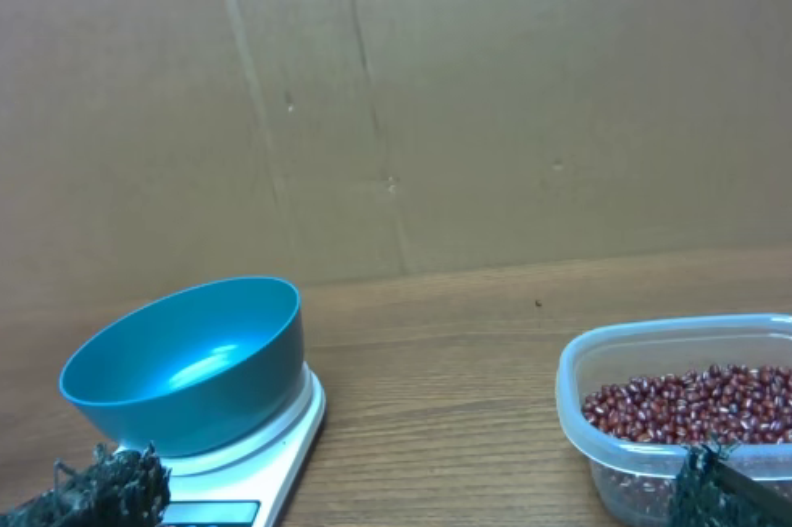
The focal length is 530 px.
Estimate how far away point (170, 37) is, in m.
0.577
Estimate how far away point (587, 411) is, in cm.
31.7
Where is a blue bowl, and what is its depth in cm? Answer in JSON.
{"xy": [228, 332], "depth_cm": 45.3}
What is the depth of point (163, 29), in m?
0.575
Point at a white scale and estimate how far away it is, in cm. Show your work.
Position in the image: (231, 482)
Endpoints: (191, 456), (287, 498)
Span in pixels = √((287 − 191)² + (498 − 456)²) = 105 px
Physical span ≈ 7.0 cm
Distance from the camera = focal length × physical span ÷ span in pixels = 530 × 7.0 ÷ 105 = 35.3 cm
